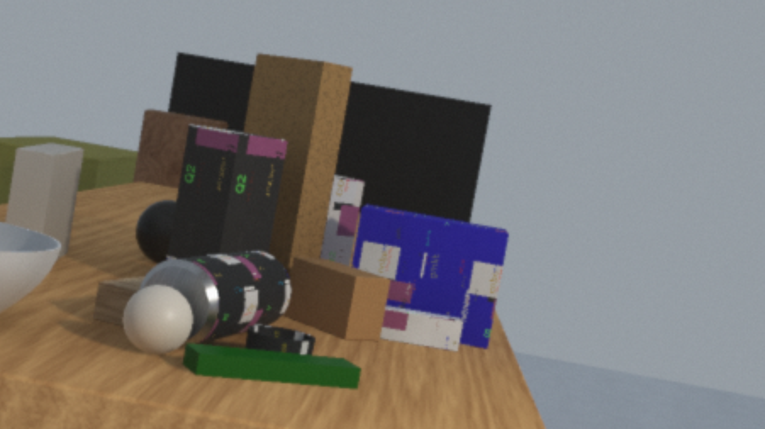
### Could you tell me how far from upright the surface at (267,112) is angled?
~0°.

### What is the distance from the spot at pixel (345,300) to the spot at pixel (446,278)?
~4 in.

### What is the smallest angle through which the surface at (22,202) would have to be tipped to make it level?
~90°.

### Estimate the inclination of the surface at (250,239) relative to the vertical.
~0°.

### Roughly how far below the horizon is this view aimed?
~4°.

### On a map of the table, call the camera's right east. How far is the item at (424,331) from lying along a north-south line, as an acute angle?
~85°.

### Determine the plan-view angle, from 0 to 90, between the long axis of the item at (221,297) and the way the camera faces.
~16°.

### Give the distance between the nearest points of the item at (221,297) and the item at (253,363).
~1 in.

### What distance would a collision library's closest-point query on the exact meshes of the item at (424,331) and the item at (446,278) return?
~1 in.

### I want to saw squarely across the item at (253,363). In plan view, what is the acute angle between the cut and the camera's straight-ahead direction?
~26°.

